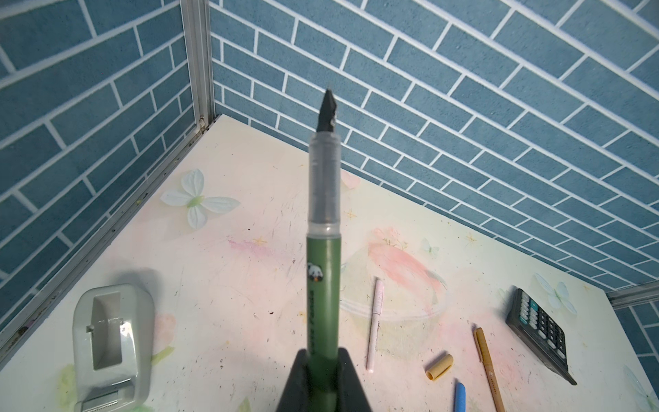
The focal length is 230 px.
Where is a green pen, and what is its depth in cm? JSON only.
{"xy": [323, 235], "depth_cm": 7.4}
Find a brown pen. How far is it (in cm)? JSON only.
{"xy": [481, 345], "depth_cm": 41.8}
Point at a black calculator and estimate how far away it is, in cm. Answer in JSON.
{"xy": [529, 321], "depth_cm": 46.8}
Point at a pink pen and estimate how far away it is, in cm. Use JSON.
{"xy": [378, 299], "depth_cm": 39.9}
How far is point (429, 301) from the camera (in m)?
0.441
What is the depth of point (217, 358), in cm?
29.4
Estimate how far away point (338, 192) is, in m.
0.076
